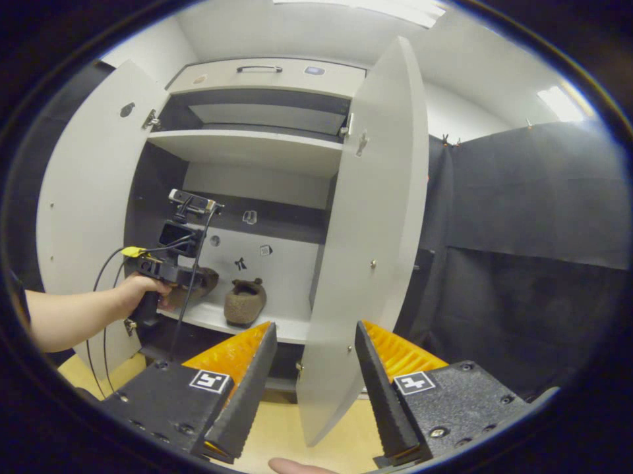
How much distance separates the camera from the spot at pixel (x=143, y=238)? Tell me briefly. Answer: Looks like 43.4 centimeters.
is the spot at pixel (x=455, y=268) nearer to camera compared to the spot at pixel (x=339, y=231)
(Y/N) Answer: N
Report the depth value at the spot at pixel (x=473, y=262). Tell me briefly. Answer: Somewhere near 81.3 centimeters.
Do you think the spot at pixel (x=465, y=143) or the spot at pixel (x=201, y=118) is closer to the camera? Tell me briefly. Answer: Should be the spot at pixel (x=201, y=118).
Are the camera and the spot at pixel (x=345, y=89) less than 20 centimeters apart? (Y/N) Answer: N
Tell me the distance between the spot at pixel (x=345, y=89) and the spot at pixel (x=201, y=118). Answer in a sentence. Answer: They're about 51.3 centimeters apart.
